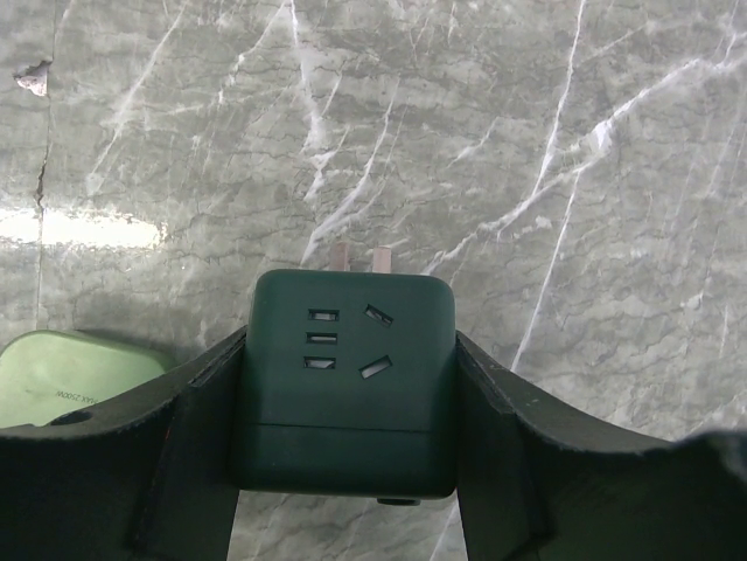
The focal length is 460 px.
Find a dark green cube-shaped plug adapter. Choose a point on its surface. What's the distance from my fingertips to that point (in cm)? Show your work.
Where the fingertips would meet: pixel (353, 337), depth ~ 14.9 cm
Dark green cube-shaped plug adapter: pixel (350, 351), depth ~ 11.9 cm
Ahead = object depth - fingertip depth = 11.9 - 14.9 = -3.0 cm
Right of the fingertips ~ 0.0 cm
Down from the fingertips ~ 0.0 cm
Distance = sqrt(ahead**2 + right**2 + down**2) = sqrt((-3.0)**2 + 0.0**2 + 0.0**2) = 3.0 cm
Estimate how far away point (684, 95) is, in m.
0.238
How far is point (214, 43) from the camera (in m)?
0.164
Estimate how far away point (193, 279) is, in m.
0.164
